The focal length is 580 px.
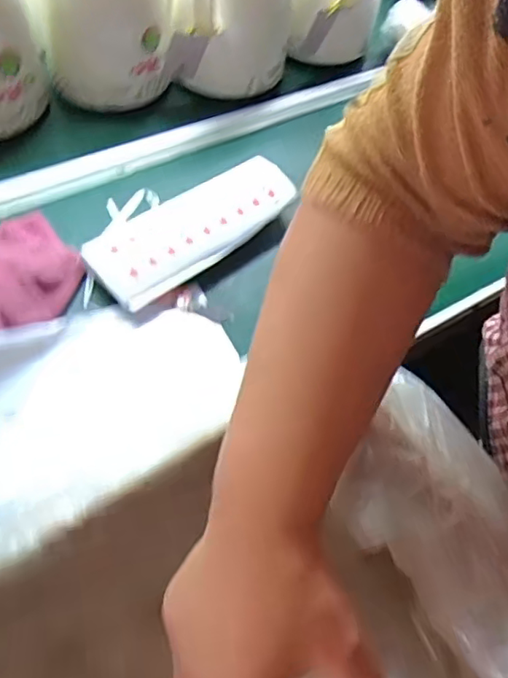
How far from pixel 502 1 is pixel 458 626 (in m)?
0.287

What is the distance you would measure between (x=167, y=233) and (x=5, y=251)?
6.15 inches

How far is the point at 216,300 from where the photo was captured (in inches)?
22.28

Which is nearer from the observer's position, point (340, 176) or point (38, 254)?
point (340, 176)

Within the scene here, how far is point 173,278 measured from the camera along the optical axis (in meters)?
0.550

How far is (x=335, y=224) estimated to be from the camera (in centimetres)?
30.3

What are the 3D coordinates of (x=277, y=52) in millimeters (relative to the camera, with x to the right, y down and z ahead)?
(32, -383, 744)

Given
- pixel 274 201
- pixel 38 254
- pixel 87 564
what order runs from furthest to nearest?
pixel 274 201, pixel 38 254, pixel 87 564

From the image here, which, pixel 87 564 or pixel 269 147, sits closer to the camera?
pixel 87 564

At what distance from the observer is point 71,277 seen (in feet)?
1.802

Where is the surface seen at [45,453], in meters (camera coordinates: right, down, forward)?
(-0.170, 0.092, 0.471)

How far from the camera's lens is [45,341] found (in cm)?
49.9

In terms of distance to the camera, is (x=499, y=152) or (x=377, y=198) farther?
(x=377, y=198)

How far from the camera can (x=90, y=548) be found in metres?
0.345

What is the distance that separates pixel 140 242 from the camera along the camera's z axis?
0.559 meters

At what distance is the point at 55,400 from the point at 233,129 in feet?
1.367

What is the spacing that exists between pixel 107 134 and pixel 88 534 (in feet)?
1.821

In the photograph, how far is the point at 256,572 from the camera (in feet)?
0.887

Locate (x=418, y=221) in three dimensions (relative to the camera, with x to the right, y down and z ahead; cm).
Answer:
(8.5, -6.1, 30.0)

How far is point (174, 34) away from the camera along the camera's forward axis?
0.654 m

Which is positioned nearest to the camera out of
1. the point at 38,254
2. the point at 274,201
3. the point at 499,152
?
the point at 499,152

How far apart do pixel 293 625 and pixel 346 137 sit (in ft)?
0.786

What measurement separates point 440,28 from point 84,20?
0.572 metres
